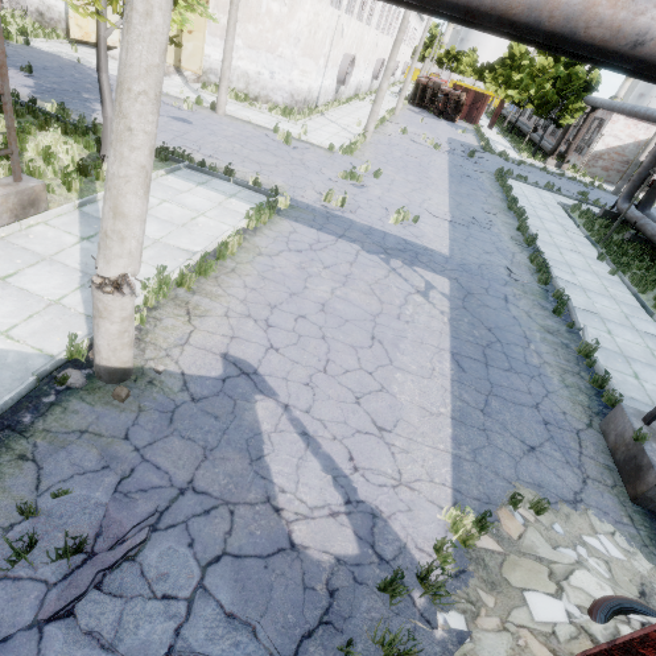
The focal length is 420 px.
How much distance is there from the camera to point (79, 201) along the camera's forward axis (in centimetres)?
898

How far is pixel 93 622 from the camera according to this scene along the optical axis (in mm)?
3296

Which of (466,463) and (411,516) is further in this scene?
(466,463)

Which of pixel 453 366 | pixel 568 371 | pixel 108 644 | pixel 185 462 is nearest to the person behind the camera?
pixel 108 644

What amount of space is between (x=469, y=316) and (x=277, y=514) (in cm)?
723

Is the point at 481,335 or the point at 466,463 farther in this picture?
the point at 481,335

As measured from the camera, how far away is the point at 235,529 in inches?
173

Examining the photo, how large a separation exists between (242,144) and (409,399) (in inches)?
549

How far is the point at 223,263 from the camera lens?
893cm

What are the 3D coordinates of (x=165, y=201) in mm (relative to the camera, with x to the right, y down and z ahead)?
(-4188, -3228, 10599)

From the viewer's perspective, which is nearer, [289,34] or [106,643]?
[106,643]

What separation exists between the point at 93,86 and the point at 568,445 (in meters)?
21.7

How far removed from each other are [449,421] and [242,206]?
8.14m

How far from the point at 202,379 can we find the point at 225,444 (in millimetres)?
1188

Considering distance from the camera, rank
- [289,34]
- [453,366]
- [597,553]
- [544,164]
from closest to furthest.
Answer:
[597,553] < [453,366] < [289,34] < [544,164]

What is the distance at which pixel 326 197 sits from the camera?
1398cm

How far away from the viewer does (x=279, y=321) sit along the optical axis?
7.80 meters

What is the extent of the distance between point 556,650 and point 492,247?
13.2 metres

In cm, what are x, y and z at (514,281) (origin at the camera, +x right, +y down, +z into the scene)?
(541, -133, 1308)

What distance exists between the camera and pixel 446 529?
17.3ft

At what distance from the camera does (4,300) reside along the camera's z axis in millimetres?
6048

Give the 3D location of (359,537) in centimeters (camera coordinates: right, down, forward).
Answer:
(35, 241, 480)

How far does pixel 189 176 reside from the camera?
12.5m
